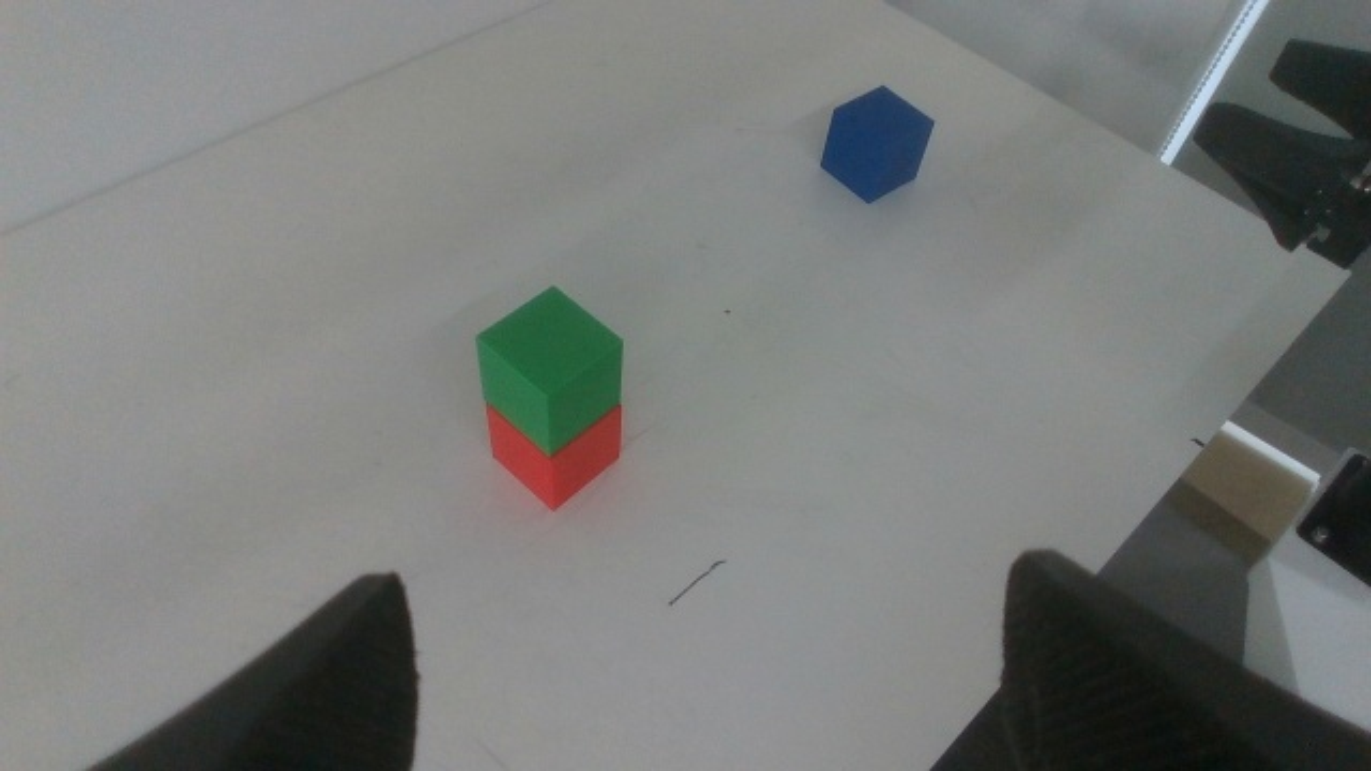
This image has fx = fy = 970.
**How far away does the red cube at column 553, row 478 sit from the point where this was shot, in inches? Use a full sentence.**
The camera is separated from the red cube at column 553, row 478 by 19.8 inches.

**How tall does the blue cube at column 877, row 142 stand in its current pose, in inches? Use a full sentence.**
In this pose, the height of the blue cube at column 877, row 142 is 2.2 inches.

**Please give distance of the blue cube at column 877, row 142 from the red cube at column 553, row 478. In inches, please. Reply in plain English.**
Straight-line distance, the blue cube at column 877, row 142 to the red cube at column 553, row 478: 12.9 inches.

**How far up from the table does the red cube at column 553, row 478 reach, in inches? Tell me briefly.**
The red cube at column 553, row 478 stands 1.9 inches high.

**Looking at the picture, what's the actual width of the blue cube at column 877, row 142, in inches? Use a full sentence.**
To grasp the blue cube at column 877, row 142, the gripper must open about 2.8 inches.

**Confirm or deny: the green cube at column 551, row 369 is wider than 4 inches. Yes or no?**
no

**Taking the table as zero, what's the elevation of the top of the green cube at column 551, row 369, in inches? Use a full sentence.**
Measured up from the table, the highest point of the green cube at column 551, row 369 is at 4.4 inches.

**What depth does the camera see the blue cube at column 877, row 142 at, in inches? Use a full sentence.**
From the lens, the blue cube at column 877, row 142 is about 25.8 inches away.

